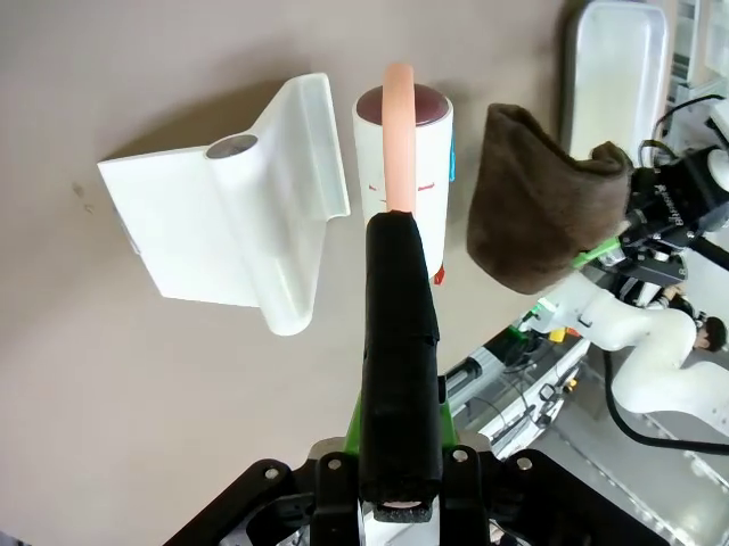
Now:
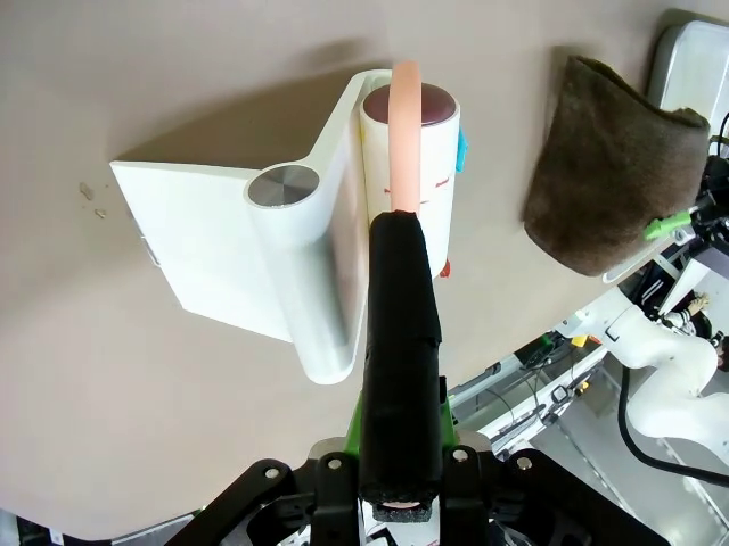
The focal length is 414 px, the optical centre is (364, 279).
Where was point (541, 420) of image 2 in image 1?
[534, 423]
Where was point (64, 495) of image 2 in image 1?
[63, 514]
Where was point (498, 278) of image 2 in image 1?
[452, 262]
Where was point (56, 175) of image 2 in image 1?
[53, 176]
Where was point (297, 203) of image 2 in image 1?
[243, 154]
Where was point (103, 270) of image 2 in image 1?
[92, 262]
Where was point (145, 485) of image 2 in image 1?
[141, 498]
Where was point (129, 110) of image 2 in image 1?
[112, 119]
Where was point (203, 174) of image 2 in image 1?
[173, 155]
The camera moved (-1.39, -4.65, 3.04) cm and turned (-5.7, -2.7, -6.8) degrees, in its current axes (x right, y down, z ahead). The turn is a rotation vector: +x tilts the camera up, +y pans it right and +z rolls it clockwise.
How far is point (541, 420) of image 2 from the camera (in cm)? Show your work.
Match in image 1: (534, 423)
Lens distortion: too large to triangulate
Depth: about 121.2 cm
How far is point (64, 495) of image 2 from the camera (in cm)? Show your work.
Match in image 1: (63, 514)
Lens distortion: too large to triangulate
Depth: about 29.9 cm
